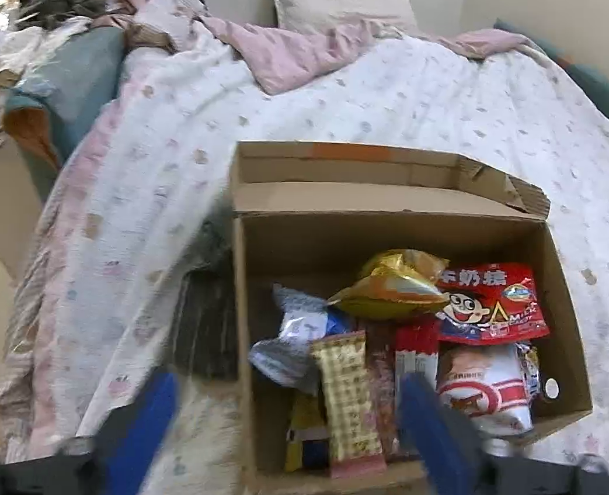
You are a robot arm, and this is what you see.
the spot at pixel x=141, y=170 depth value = 15.3 in
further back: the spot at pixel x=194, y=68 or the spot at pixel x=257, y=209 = the spot at pixel x=194, y=68
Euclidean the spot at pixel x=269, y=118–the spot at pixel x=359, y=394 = 18.6 in
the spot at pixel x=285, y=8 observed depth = 46.4 in
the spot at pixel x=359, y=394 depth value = 8.3 in
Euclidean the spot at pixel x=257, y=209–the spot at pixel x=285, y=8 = 51.4 in
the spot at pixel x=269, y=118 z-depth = 22.1 in
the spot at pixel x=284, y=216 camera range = 9.6 in
